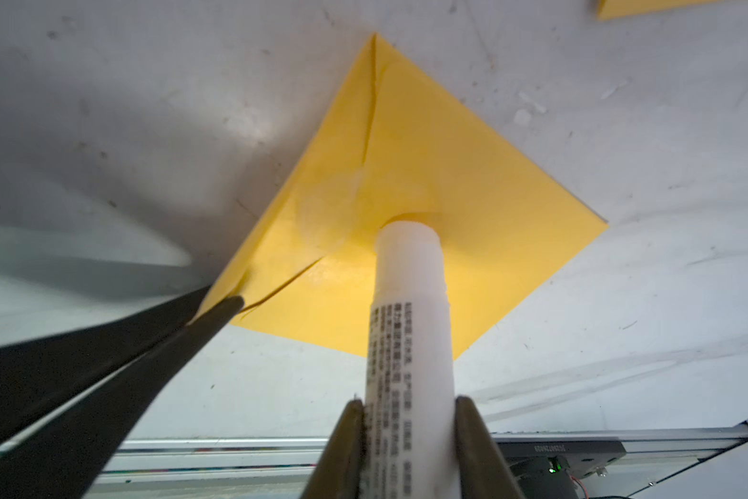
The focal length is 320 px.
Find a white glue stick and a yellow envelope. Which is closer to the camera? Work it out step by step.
White glue stick: at (410, 471), depth ~ 7.0 cm
Yellow envelope: at (404, 155), depth ~ 9.5 cm
Comparison: 7.0 < 9.5
Closer to the camera: white glue stick
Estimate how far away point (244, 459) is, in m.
0.212
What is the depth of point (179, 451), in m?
0.193
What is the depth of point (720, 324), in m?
0.197
